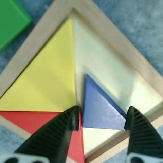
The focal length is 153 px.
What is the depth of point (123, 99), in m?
0.124
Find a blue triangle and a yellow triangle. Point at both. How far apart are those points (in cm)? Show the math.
Blue triangle: at (100, 110), depth ≈ 12.0 cm
Yellow triangle: at (47, 82), depth ≈ 11.1 cm
Gap in the image plane ≈ 4.4 cm
Depth gap = 12.0 - 11.1 = 0.9 cm
Straight-line distance = sqrt(gap in the image plane^2 + depth gap^2) = sqrt(4.4^2 + 0.9^2) = 4.5 cm
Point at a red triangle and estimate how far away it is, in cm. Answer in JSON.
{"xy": [27, 118], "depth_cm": 12.6}
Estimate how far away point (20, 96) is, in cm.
11.6
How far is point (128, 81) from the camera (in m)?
0.116
